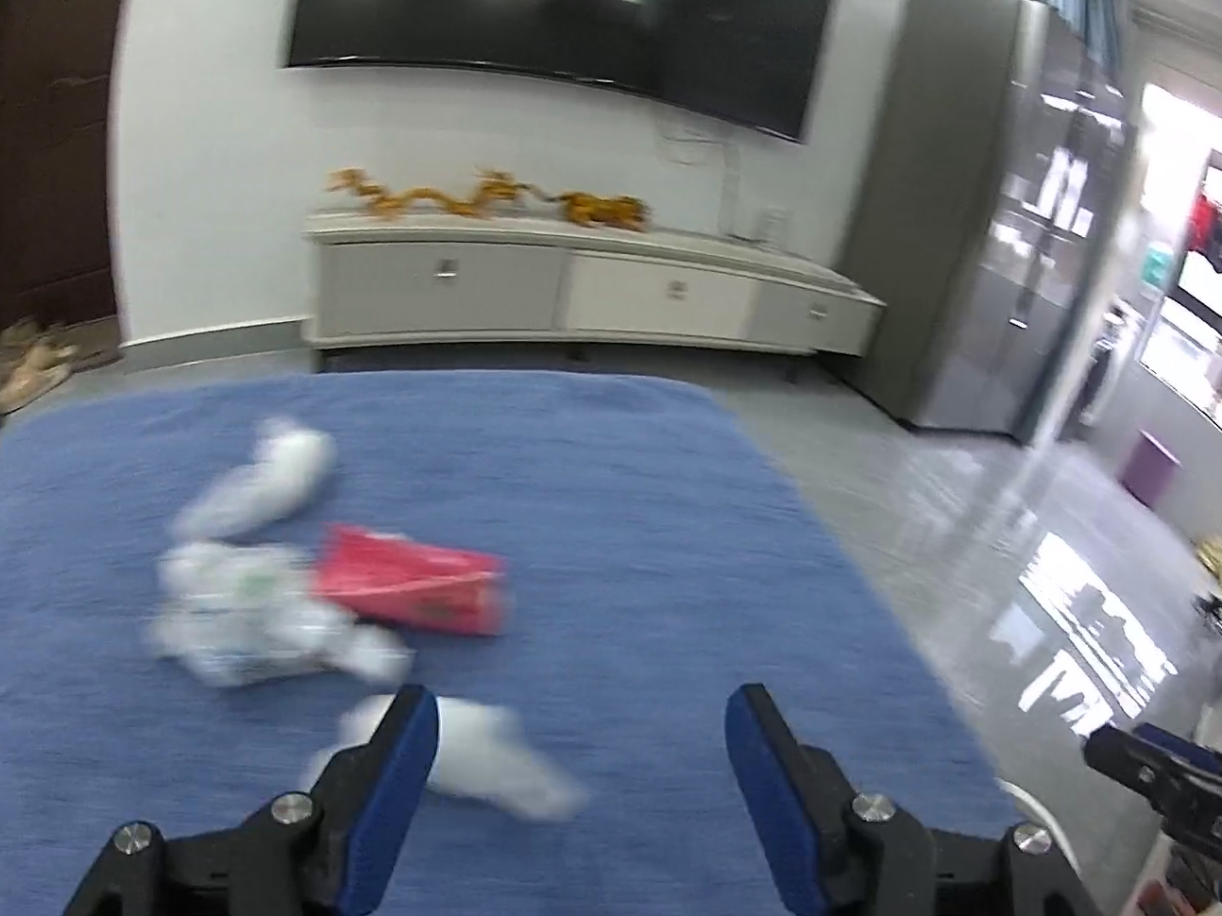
If a robot wrongly reported which side of the white paper wad the white tissue is on, what did it report, right or left?
Answer:
left
Sweeping your gaze from the left side of the picture, which of the white tissue or the white paper wad would you notice earlier?
Answer:
the white paper wad
Suppose the image is a map with north at the bottom. Is the white tissue north of the white paper wad?
Answer:
yes
If the photo is cropped starting at the upper edge, would the white tissue be removed before the white paper wad?
Answer:
no
